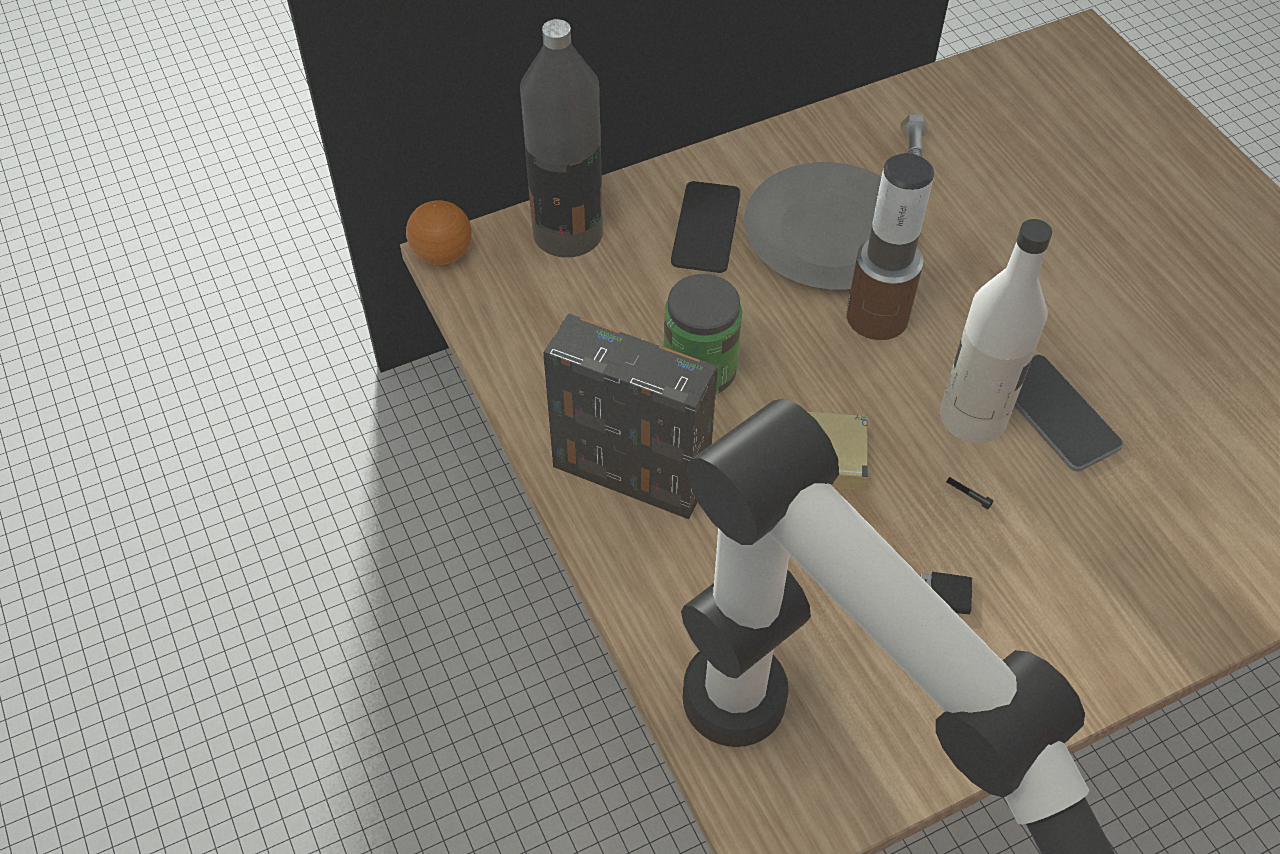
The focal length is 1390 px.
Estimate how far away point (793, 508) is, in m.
1.015
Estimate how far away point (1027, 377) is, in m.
1.590
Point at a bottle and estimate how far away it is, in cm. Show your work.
Location: (998, 342)
Edges: (968, 317), (1037, 343)
Size in pixels = √((1037 − 968)² + (343 − 317)²) = 74 px
Real size ≈ 7.4 cm
Distance from the camera = focal length × real size / size in pixels = 1390 × 7.4 / 74 = 139.0 cm
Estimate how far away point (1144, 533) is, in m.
1.480
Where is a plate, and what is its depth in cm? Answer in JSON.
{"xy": [813, 221], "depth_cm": 173.7}
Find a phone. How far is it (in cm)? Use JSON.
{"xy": [1064, 417], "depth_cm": 155.8}
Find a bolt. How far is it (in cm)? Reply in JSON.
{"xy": [971, 493], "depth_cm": 149.8}
